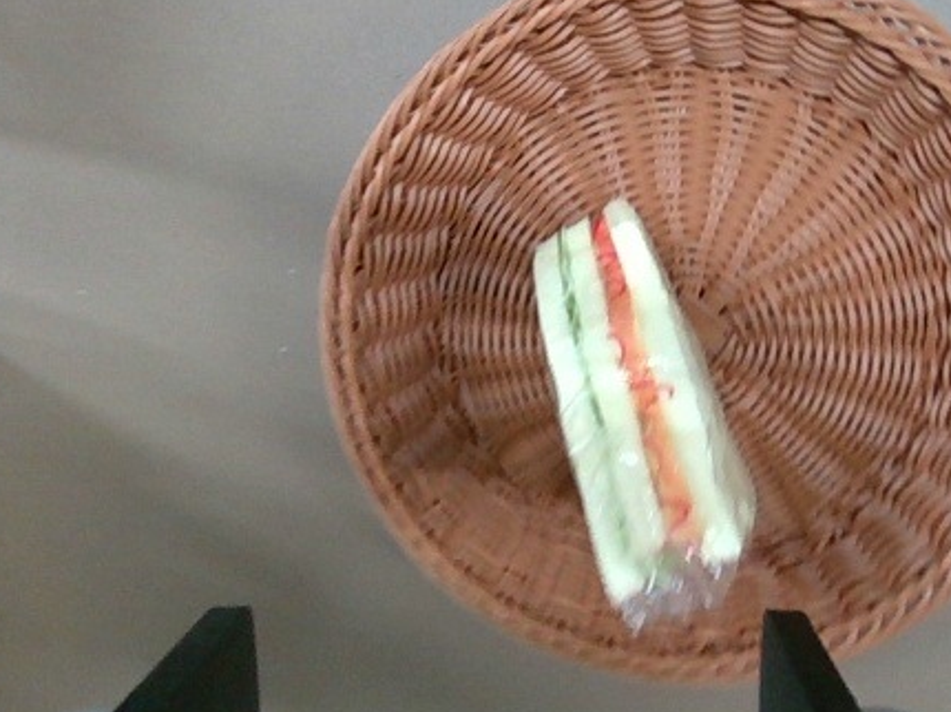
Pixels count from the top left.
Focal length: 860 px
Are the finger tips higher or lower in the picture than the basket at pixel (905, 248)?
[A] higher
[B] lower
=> B
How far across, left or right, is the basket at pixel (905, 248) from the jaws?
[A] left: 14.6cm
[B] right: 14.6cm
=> B
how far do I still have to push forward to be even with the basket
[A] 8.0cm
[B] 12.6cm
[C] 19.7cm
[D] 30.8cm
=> C
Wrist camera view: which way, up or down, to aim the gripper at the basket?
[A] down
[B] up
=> B
